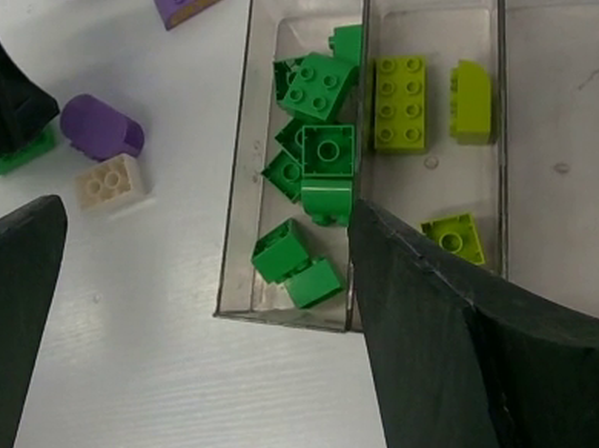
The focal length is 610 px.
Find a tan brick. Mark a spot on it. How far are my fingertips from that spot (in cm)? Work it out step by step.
Where the fingertips would meet: pixel (204, 212), depth ≈ 14.9 cm
Tan brick: pixel (109, 181), depth ≈ 45.9 cm
Forward = object depth - fingertip depth = 45.9 - 14.9 = 31.0 cm
Right of the fingertips ≈ -8.3 cm
Down from the fingertips ≈ 1.5 cm
Straight-line distance = √(forward² + right² + down²) = √(31.0² + (-8.3)² + 1.5²) = 32.1 cm
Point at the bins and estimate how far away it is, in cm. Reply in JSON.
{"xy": [283, 313], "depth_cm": 37.7}
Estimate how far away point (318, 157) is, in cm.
37.5
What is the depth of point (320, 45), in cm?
45.1
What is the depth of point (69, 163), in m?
0.50
